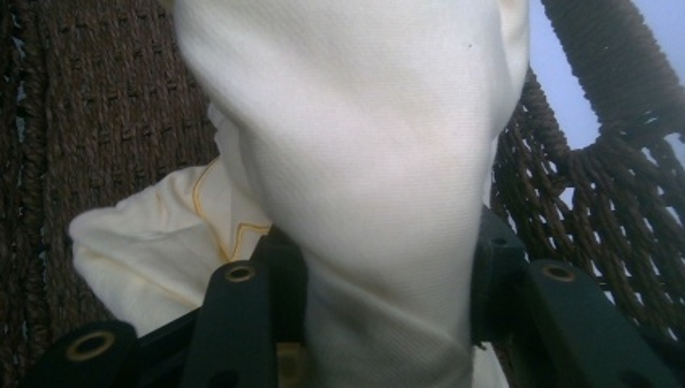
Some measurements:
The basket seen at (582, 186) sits 156 millimetres from the camera.
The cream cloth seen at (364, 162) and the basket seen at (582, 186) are 136 millimetres apart.
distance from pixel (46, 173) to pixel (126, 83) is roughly 65 millimetres
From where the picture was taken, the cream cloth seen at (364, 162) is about 69 millimetres away.
